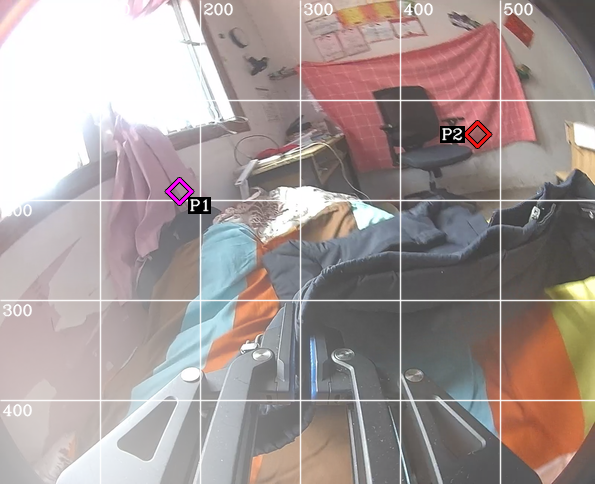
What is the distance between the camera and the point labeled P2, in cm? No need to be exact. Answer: 123
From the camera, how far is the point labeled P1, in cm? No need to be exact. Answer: 62
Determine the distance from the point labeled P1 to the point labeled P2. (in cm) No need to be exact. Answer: 206
